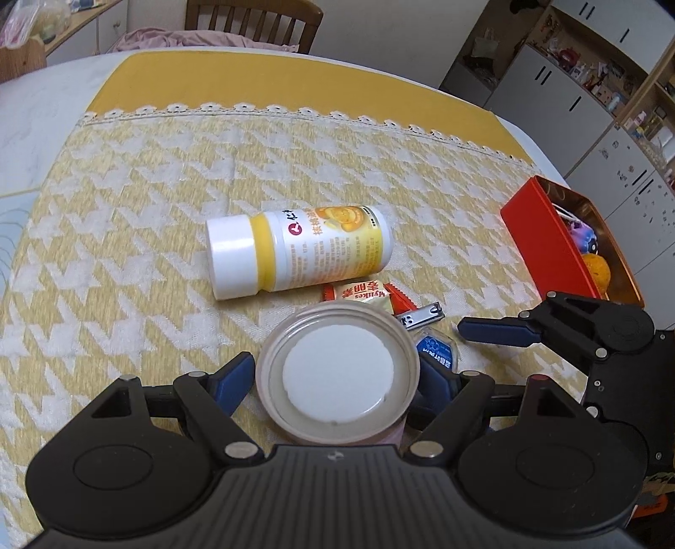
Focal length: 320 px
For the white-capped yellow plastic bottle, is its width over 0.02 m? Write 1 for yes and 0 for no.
1
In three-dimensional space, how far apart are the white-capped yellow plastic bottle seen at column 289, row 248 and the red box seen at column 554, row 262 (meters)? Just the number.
0.26
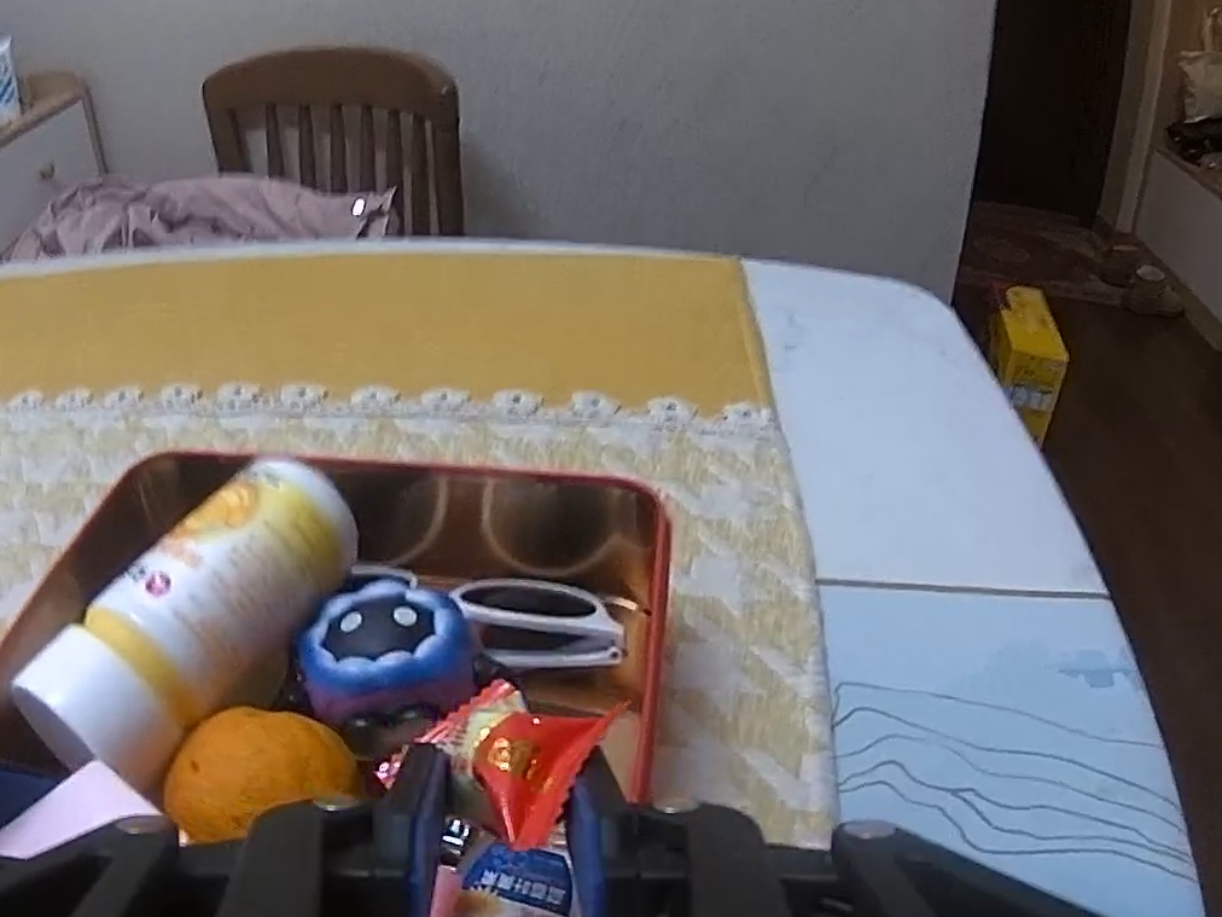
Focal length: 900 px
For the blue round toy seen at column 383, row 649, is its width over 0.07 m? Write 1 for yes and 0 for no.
0
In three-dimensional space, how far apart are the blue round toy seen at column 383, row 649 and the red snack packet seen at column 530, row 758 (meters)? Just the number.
0.11
